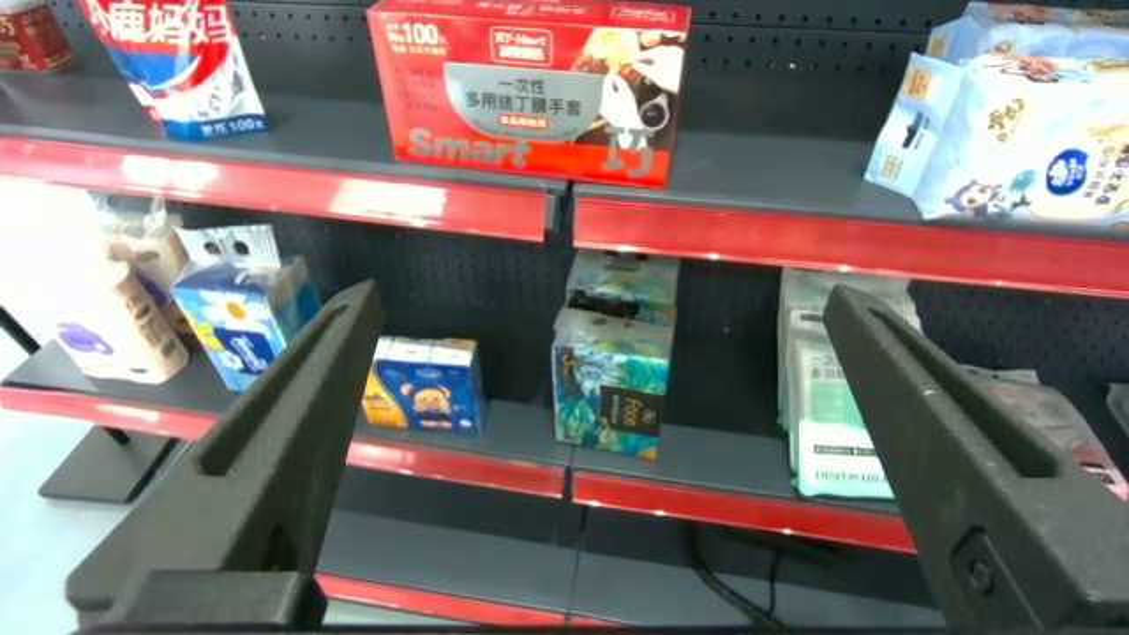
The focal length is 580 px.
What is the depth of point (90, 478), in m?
1.22
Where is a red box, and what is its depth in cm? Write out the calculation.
Pixel: (528, 89)
Endpoints: (377, 65), (679, 98)
Apparent span = sqrt((679 - 377)**2 + (98 - 65)**2) = 304 px
Real span ~ 23.4 cm
Distance = focal length * real span / apparent span = 580 * 23.4 / 304 = 44.6 cm
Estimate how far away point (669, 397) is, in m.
0.83
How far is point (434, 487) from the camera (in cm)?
108.8
